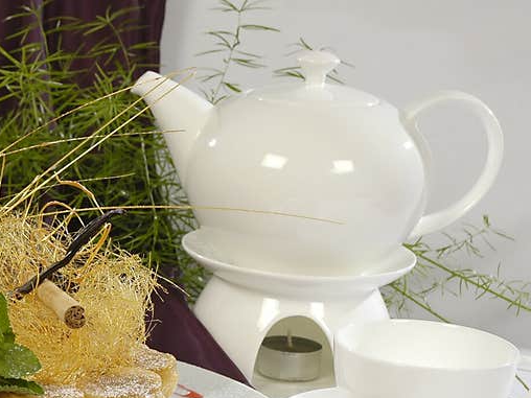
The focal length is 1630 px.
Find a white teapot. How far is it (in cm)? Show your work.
Pixel: (307, 169)
Edge pixels: (169, 147), (483, 191)
Size in the image = √((483 − 169)² + (191 − 147)²) = 317 px
Real size ≈ 18.6 cm
Distance = focal length × real size ÷ size in the image = 1630 × 18.6 ÷ 317 = 95.6 cm
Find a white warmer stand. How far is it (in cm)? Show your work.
Pixel: (285, 308)
Edge pixels: (193, 310), (384, 304)
Size in the image = √((384 − 193)² + (310 − 304)²) = 191 px
Real size ≈ 11.5 cm
Distance = focal length × real size ÷ size in the image = 1630 × 11.5 ÷ 191 = 98.1 cm
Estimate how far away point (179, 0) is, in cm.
128.1
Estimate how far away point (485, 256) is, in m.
1.294
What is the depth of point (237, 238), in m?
0.982
